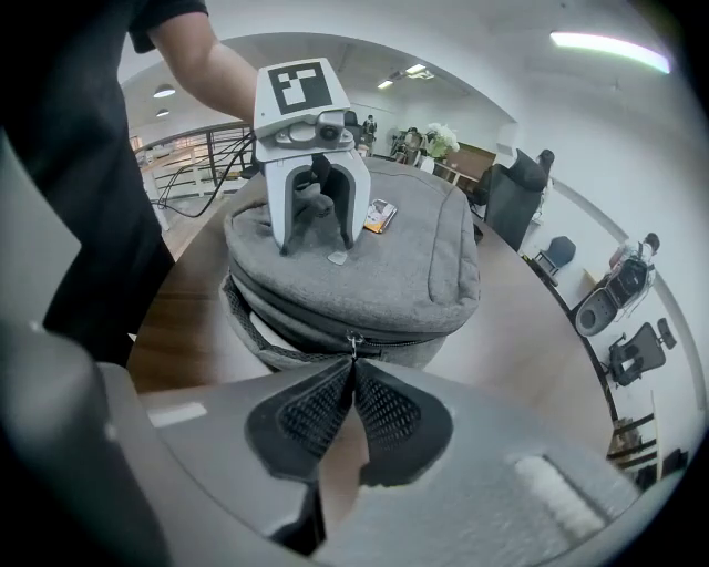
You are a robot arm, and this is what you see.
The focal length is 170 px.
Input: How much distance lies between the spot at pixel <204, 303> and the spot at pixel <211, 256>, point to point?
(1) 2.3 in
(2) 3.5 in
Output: (2)
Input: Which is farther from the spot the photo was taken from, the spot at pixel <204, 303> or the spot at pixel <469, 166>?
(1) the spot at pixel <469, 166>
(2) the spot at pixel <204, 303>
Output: (1)
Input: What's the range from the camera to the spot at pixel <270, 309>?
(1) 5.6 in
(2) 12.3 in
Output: (1)
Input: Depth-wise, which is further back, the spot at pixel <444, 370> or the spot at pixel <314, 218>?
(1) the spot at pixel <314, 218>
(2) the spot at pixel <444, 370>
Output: (1)
